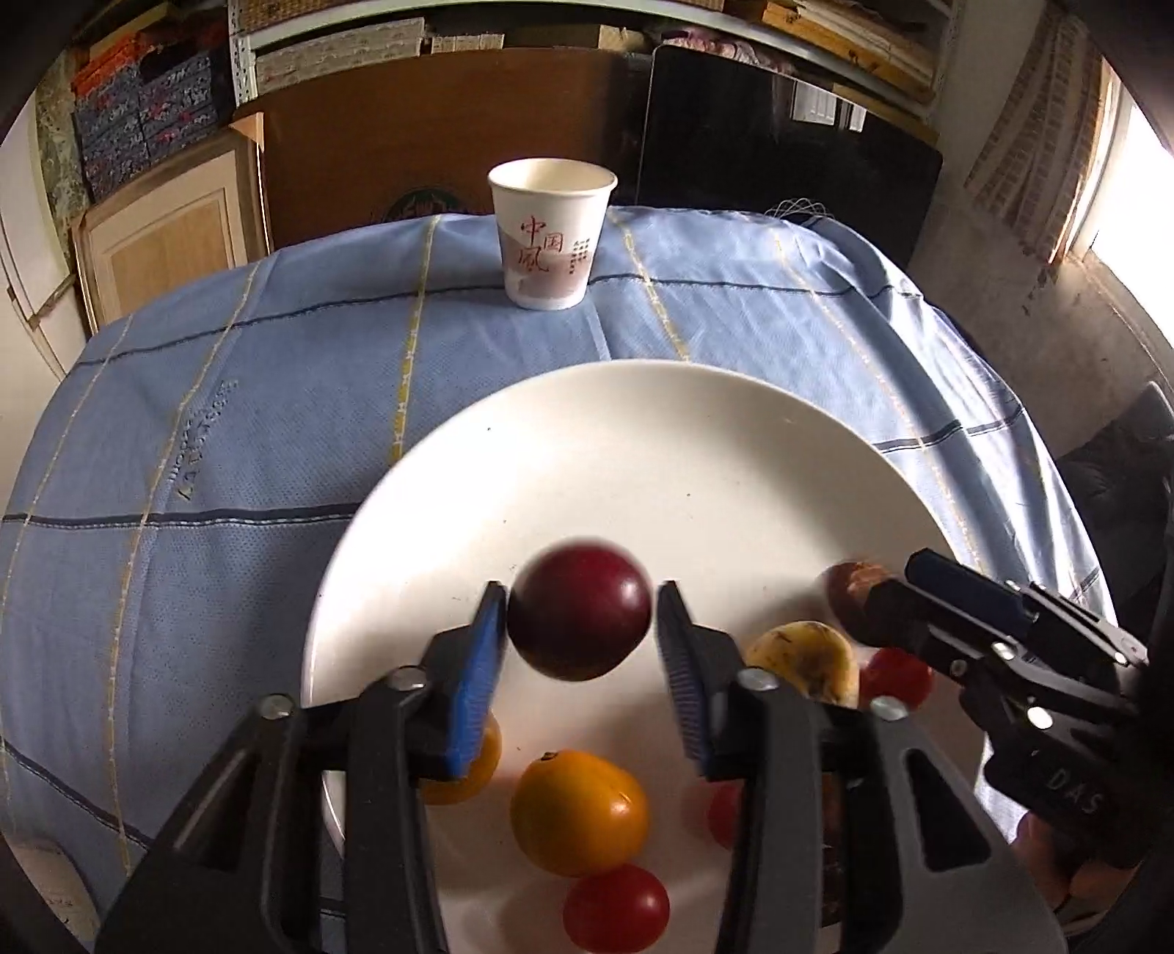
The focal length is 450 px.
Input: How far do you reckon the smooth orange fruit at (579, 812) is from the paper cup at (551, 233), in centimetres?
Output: About 25.4 cm.
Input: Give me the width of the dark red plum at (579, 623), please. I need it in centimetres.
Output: About 3.9 cm.
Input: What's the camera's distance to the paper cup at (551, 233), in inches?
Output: About 8.7 in.
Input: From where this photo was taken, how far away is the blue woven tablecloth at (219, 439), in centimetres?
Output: About 19.0 cm.
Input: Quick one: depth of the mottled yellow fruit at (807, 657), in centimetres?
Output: About 11.6 cm.
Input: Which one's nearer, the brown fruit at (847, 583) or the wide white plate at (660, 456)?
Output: The brown fruit.
